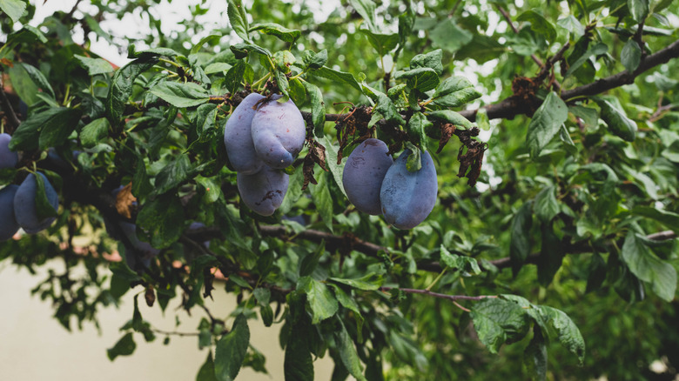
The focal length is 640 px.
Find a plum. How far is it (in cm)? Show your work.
Pixel: (242, 137)
Edges: (242, 172), (245, 96)
Size in the image = √((245 - 242)² + (172 - 96)²) = 76 px
True size ≈ 5.0 cm
Depth = focal length · true size / size in the image = 640 · 5.0 / 76 = 42.1 cm
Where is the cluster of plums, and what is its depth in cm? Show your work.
Pixel: (264, 149)
Edges: (260, 214), (266, 98)
Size in the image = √((266 - 260)² + (214 - 98)²) = 116 px
True size ≈ 7.7 cm
Depth = focal length · true size / size in the image = 640 · 7.7 / 116 = 42.5 cm
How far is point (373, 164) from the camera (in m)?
0.439
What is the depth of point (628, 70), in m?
0.612
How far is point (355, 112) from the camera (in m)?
0.433
